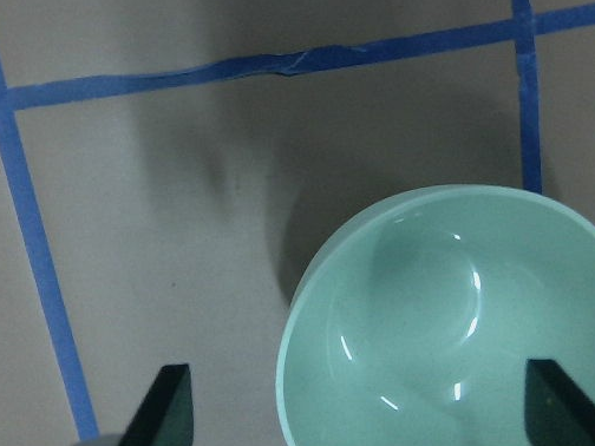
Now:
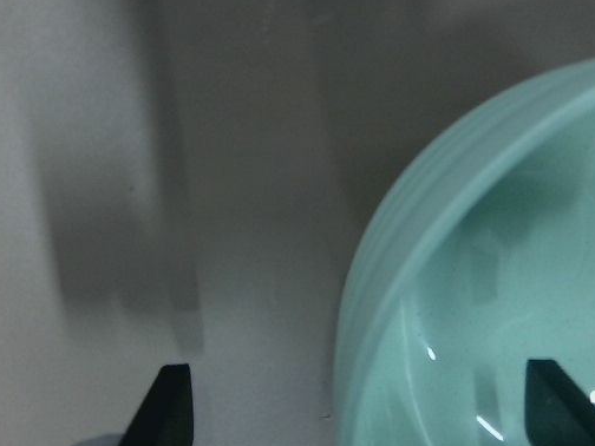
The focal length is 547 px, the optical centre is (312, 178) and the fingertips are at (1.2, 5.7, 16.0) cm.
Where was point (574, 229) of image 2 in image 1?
[421, 274]
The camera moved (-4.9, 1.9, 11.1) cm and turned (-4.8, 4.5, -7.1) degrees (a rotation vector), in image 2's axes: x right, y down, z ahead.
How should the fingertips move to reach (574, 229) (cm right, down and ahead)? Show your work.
Same point in image 1: (421, 274)
Lens distortion: small
With the camera's turn undone = (421, 274) rotated by (4.8, -4.5, 7.1) degrees = (366, 236)
Parallax in x = 366 - 574 = -208 px
Pixels from centre = 366 - 312 = 54 px
Depth = (focal length × move right - pixels from centre × move ahead) / parallax = (547 × (-4.9) - 54 × 11.1) / (-208) = (-2680.3 - 599.4) / (-208) = -3279.7 / (-208) = 15.8 cm
Right of the camera = (x - centre x) × depth / focal length = (574 - 312) × 15.8 / 547 = 7.6 cm
Down from the camera = (y - centre y) × depth / focal length = (229 - 178) × 15.8 / 547 = 1.5 cm
From the fingertips = (right, down, depth) - fingertips = (7.6, 1.5, 15.8) - (1.2, 5.7, 16.0) = (6.4, -4.2, -0.2) cm
Between the fingers? no
